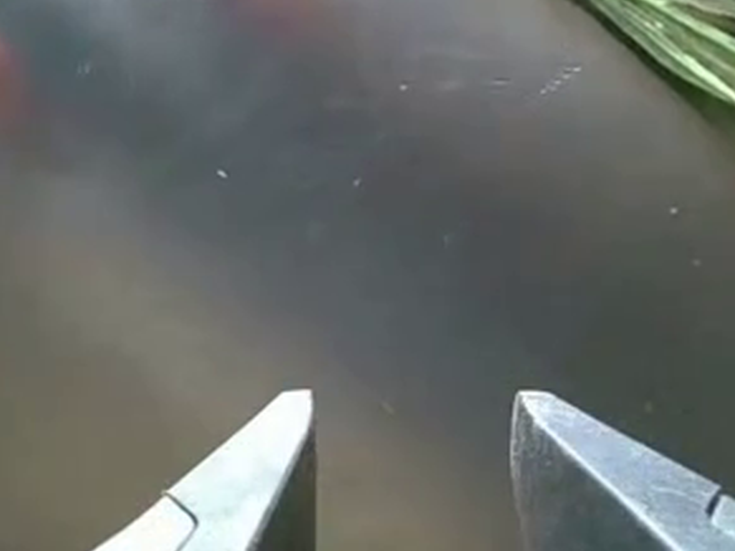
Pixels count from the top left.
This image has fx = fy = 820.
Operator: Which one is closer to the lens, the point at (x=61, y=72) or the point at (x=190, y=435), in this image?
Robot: The point at (x=190, y=435).
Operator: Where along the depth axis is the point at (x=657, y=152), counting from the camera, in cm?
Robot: 24.2 centimeters.
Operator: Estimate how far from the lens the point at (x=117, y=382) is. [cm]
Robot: 26.9 centimeters.
